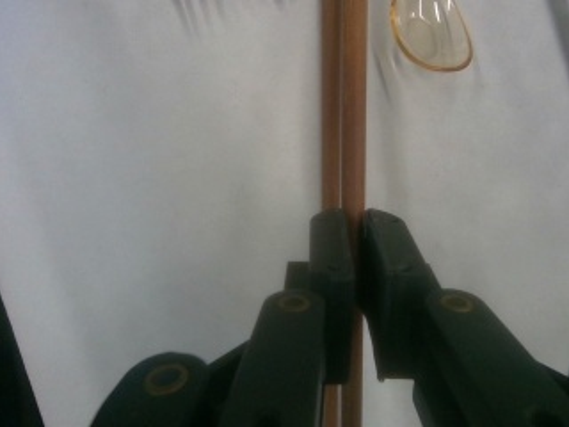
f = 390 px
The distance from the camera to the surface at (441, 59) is 0.13 meters.
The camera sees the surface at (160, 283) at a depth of 0.14 meters.
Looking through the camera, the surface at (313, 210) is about 0.14 meters away.
